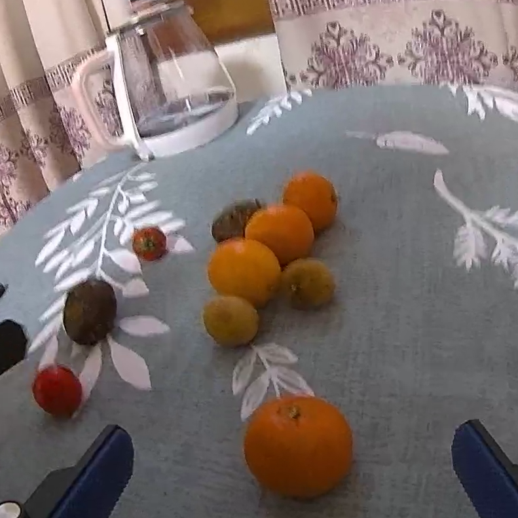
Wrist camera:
required jaw opening for the single orange - 3.9 cm.
the single orange observed depth - 13.0 cm.
